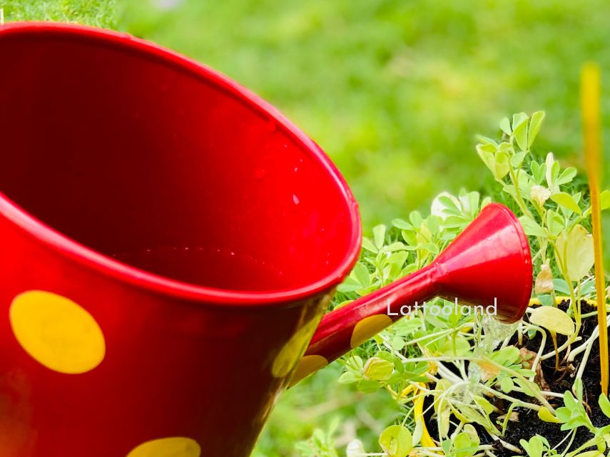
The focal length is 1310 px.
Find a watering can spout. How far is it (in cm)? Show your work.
Pixel: (448, 277)
Opposite edges: (295, 369), (526, 244)
Apparent size = √((526 - 295)² + (369 - 244)²) = 263 px
Real size ≈ 11.2 cm
Distance from the camera = focal length × real size / apparent size = 1310 × 11.2 / 263 = 55.8 cm
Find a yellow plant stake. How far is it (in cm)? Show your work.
Pixel: (594, 192)
Opposite edges: (589, 63), (606, 395)
Apparent size = √((606 - 589)² + (395 - 63)²) = 332 px
Real size ≈ 12.6 cm
Distance from the camera = focal length × real size / apparent size = 1310 × 12.6 / 332 = 49.7 cm
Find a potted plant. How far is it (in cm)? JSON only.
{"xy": [516, 382], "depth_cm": 63.1}
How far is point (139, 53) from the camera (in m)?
0.564
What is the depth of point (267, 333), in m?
0.503
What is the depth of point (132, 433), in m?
0.513
